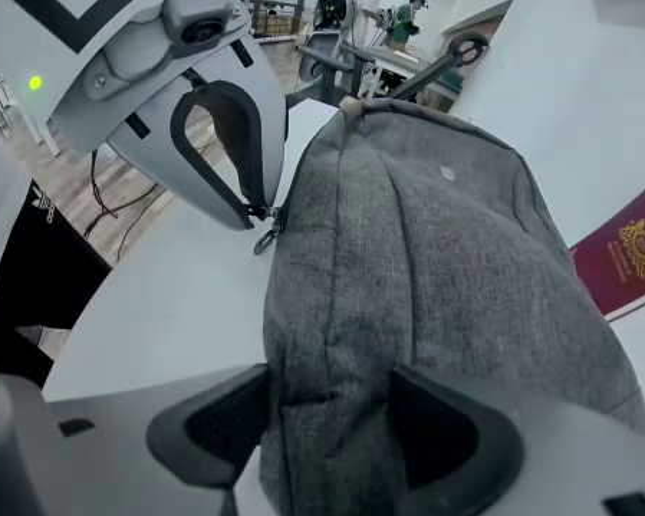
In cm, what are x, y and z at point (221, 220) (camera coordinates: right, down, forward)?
(-6.8, -2.5, 13.8)

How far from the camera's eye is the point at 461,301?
0.366 ft

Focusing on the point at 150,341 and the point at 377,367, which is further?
the point at 150,341

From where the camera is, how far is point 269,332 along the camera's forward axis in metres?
0.105

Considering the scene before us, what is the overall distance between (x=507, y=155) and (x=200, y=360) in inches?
16.09

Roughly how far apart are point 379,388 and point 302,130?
0.301 meters

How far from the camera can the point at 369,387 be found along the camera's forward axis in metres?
0.089

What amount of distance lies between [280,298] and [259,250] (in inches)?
2.49

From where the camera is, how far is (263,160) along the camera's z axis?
0.132 metres

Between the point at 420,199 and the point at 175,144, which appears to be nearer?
the point at 175,144

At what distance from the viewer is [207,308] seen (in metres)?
0.134

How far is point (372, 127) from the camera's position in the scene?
23.3 centimetres

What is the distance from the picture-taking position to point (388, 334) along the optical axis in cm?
10.0

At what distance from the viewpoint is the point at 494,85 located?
48.9 centimetres

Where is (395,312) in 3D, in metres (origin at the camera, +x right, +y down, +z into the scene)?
(0.036, 0.027, 0.102)

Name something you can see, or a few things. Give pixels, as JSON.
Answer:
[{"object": "booklet", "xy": [634, 252]}]

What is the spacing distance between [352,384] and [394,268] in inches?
2.58

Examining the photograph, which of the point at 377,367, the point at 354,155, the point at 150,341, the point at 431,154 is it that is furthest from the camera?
the point at 431,154
